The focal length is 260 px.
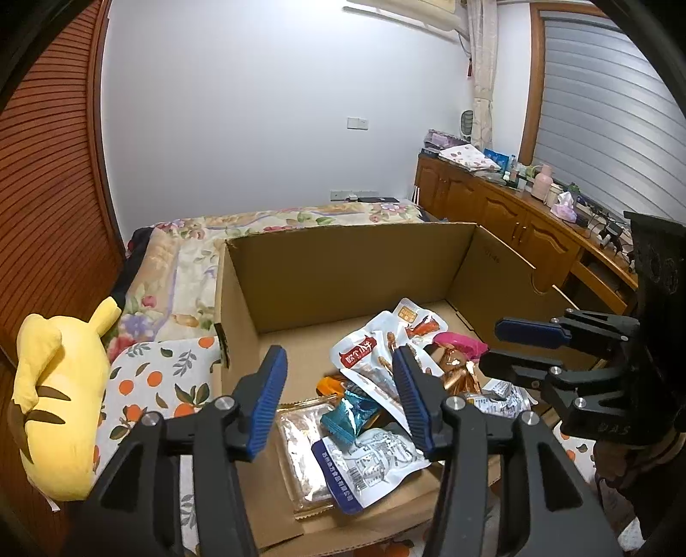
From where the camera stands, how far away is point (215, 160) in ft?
5.174

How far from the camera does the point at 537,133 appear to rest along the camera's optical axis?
49.81 inches

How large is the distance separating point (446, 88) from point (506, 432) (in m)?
2.530

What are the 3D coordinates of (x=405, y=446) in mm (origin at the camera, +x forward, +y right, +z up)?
(183, 54, -134)

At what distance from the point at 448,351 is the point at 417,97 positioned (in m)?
2.218

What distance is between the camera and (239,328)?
19.5cm

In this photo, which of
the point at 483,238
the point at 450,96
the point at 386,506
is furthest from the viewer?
the point at 450,96

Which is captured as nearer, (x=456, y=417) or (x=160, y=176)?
(x=456, y=417)

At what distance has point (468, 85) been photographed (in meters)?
1.634

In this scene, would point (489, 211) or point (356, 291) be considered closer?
point (356, 291)

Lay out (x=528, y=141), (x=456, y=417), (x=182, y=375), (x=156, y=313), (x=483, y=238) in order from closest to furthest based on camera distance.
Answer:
(x=456, y=417) < (x=182, y=375) < (x=483, y=238) < (x=156, y=313) < (x=528, y=141)

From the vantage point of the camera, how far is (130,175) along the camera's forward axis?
1.360 metres

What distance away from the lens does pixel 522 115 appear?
127.9 cm

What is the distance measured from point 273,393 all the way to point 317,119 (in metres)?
1.987

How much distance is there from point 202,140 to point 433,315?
6.186ft

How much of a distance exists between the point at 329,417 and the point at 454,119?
8.340 feet

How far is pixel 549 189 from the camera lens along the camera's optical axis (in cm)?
116.2

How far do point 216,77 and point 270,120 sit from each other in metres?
0.530

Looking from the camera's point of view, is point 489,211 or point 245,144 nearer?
point 489,211

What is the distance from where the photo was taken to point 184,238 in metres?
0.954

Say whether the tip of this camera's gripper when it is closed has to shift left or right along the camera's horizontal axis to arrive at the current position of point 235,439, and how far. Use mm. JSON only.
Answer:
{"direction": "left", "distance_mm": 30}

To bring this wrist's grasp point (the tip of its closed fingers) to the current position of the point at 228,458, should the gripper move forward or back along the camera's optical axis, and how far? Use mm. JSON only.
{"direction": "back", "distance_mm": 77}

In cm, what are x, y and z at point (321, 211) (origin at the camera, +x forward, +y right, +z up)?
(130.0, -9.8, 37.4)

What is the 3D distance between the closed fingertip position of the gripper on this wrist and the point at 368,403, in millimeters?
109

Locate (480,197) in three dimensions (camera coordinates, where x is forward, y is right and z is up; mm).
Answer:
(1495, 923, 573)

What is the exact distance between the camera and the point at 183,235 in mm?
962

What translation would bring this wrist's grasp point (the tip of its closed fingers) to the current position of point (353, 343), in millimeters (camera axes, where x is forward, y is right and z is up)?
(118, 13, -22)
